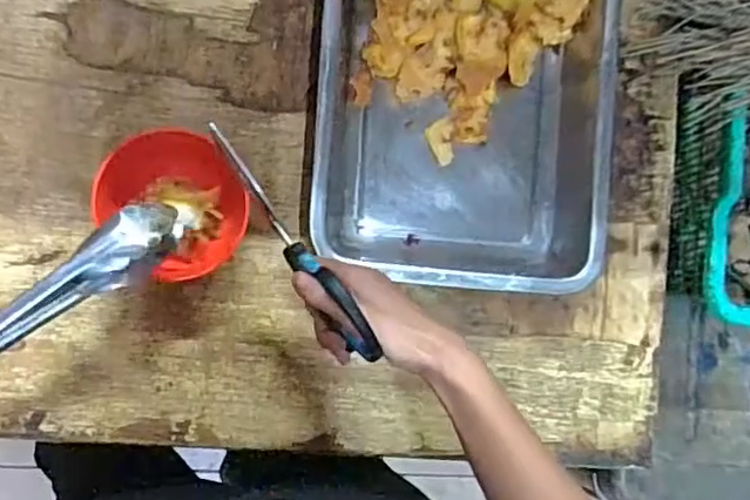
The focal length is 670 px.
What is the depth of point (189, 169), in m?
0.498
